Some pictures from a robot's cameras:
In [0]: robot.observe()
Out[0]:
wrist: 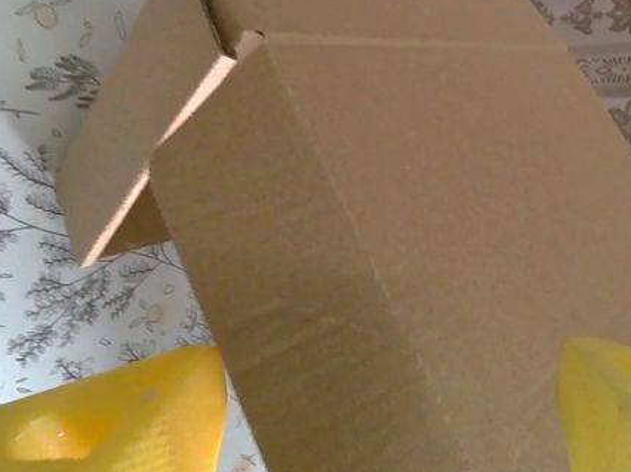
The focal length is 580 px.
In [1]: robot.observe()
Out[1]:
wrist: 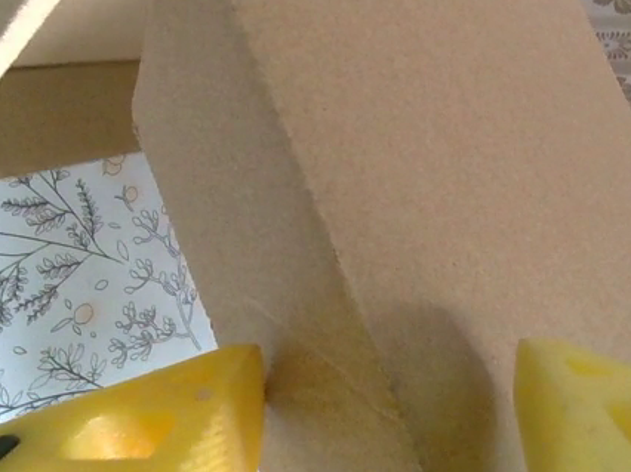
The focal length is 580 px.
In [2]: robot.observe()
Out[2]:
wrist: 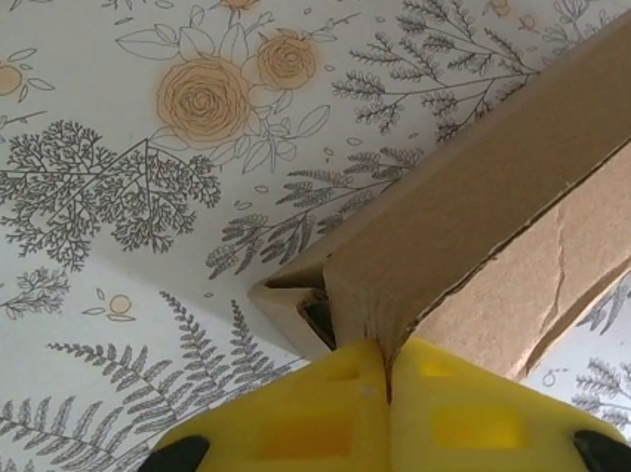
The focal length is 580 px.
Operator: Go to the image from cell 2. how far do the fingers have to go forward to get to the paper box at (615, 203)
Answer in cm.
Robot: 4.2 centimeters.
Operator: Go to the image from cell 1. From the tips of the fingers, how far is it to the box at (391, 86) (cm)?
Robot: 5.1 centimeters.
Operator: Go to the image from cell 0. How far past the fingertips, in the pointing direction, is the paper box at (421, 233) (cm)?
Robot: 4.7 centimeters.
